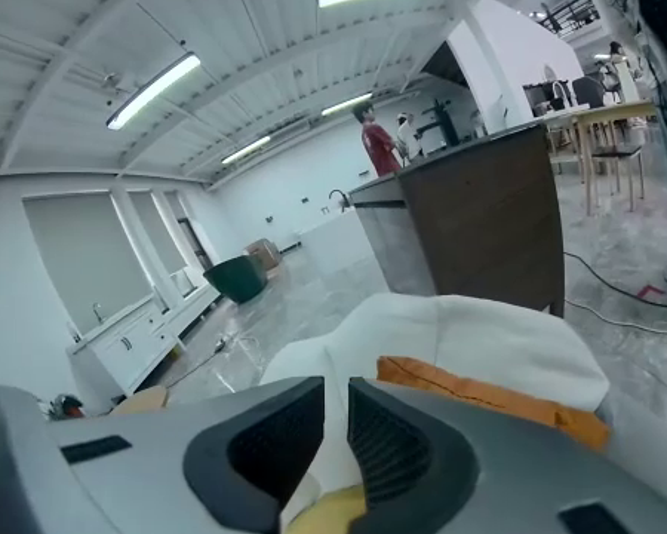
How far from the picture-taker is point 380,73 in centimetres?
368.1

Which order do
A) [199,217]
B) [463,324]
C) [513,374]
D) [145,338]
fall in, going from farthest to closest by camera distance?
[199,217] → [145,338] → [463,324] → [513,374]

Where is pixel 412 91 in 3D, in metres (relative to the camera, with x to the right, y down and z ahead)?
(1.850, -4.164, 4.321)

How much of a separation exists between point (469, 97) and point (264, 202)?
5.51 m

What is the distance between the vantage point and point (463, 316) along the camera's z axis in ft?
0.96

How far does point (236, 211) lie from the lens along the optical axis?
5.09 meters

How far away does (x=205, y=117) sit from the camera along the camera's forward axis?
2.98 meters

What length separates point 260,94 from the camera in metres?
3.10

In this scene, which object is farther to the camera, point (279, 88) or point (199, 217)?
point (199, 217)

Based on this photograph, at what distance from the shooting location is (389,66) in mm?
3475

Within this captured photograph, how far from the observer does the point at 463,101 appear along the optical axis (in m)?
4.15

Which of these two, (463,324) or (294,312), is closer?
(463,324)

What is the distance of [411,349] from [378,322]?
72 mm

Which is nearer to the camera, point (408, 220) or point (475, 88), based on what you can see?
point (408, 220)

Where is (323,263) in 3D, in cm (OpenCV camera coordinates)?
(-11.1, -4.3, 256.2)

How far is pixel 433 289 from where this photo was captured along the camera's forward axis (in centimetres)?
54.1

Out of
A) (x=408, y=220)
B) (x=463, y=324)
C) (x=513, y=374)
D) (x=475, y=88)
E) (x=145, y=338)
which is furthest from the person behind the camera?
(x=475, y=88)

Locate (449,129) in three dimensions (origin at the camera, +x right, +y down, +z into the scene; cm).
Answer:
(45.9, -54.6, 74.5)

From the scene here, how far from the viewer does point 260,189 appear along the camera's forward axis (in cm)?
498.7

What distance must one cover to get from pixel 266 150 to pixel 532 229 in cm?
533.8

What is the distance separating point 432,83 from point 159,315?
691.5cm

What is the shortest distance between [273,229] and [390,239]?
15.912 ft

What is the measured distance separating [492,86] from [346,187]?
11.547 ft
